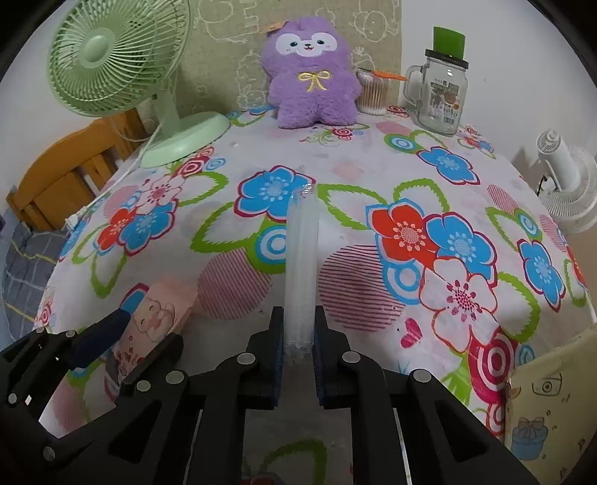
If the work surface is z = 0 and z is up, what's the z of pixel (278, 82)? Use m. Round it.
0.07 meters.

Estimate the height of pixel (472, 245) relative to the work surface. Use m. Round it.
0.00 meters.

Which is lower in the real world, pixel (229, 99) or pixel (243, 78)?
Pixel (229, 99).

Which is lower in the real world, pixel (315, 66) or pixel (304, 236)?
Pixel (304, 236).

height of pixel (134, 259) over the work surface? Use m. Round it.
0.00 meters.

